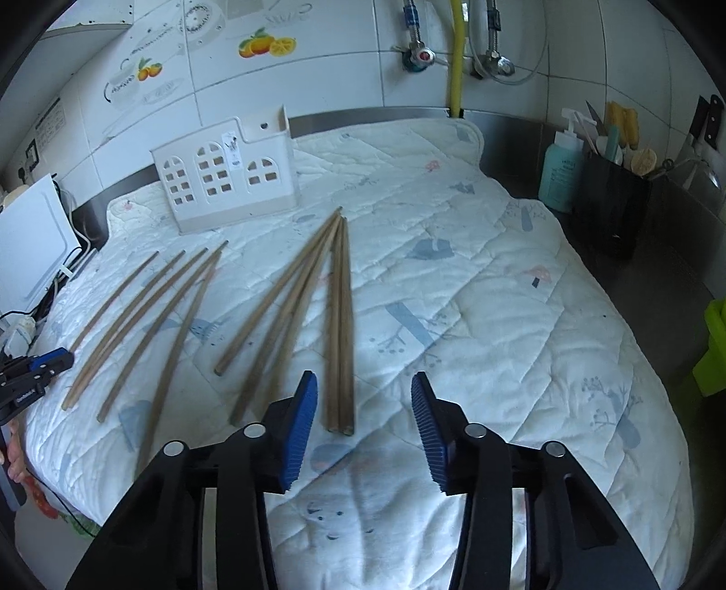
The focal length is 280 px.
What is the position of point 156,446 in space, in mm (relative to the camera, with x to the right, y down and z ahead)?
(-130, 87, 125)

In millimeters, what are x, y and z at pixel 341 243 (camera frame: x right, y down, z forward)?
(-20, -61, 257)

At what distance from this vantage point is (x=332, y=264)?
0.791 ft

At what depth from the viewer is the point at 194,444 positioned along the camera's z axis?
129 millimetres

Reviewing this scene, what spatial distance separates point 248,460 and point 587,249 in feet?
1.22

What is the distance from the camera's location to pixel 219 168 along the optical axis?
11.15 inches

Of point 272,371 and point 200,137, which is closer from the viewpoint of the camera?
point 272,371

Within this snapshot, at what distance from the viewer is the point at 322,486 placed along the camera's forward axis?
0.369 ft

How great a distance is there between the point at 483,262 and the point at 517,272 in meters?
0.03

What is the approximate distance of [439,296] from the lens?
0.20 metres

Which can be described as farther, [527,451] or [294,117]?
[294,117]

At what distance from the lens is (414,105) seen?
14.95 inches

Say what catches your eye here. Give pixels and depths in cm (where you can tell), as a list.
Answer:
- green rack [717, 345]
- teal bottle [561, 177]: 29.0 cm
- black utensil caddy [613, 204]
- holder [227, 177]: 29.4 cm

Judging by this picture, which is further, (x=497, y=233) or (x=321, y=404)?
(x=497, y=233)

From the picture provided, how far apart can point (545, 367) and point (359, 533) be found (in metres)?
0.14

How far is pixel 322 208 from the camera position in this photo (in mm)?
332

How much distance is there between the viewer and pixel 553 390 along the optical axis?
0.436 feet

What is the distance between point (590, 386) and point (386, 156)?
1.400ft
